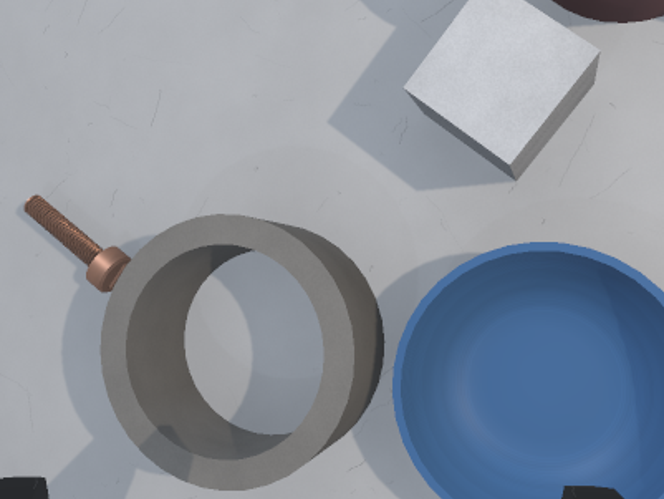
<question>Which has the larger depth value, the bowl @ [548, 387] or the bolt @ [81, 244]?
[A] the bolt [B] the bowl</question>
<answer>A</answer>
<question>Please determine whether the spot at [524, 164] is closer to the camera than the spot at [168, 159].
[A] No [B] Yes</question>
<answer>B</answer>
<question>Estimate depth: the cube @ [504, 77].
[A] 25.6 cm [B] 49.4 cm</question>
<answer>A</answer>
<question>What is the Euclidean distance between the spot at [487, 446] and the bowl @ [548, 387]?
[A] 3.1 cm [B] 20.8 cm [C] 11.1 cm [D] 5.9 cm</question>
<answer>A</answer>
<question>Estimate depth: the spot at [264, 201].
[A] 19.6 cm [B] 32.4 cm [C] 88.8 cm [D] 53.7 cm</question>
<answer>B</answer>
